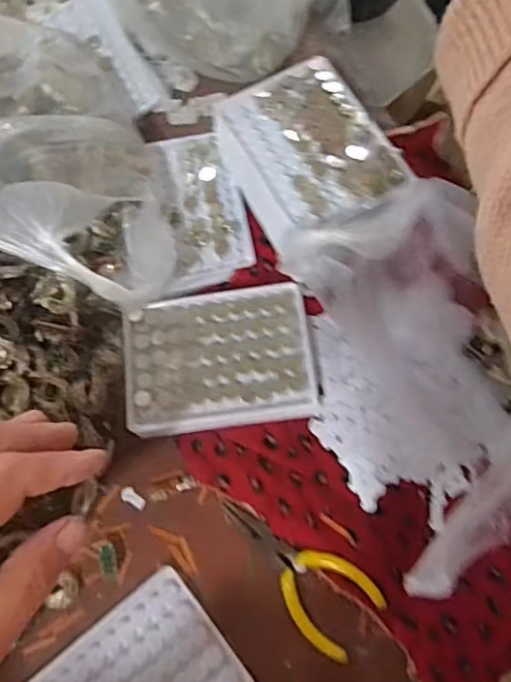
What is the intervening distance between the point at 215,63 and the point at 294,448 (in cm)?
31.8

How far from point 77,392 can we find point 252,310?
0.134 metres

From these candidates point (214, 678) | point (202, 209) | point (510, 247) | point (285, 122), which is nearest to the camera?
point (510, 247)

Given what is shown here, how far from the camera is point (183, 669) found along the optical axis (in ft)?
1.310

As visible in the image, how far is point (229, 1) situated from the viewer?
46.1cm

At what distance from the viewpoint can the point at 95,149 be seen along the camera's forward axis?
1.476 feet

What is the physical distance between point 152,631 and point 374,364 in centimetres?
23.7

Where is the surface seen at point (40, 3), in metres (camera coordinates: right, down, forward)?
(-0.206, -0.324, 0.582)

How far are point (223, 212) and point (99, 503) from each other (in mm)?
237

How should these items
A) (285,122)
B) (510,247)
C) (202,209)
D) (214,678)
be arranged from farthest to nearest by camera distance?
1. (202,209)
2. (285,122)
3. (214,678)
4. (510,247)

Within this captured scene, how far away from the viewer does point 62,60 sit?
486 mm

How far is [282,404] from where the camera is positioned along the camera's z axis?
16.69 inches

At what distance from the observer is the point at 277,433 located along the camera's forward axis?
1.446ft

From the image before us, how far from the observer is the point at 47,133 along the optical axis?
42.4cm

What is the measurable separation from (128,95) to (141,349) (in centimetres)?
23.9

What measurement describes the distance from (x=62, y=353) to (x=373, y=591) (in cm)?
26.5

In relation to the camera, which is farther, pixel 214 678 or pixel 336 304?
pixel 336 304

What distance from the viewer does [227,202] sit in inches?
19.23

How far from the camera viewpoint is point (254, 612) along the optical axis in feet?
1.342

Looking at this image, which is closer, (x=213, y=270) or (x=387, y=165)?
(x=387, y=165)

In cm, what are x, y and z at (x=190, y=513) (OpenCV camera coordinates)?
(-4.5, 12.0, 43.1)

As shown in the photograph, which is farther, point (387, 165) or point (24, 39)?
point (24, 39)

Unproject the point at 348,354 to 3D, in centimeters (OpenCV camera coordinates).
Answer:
(7.1, 0.9, 45.7)
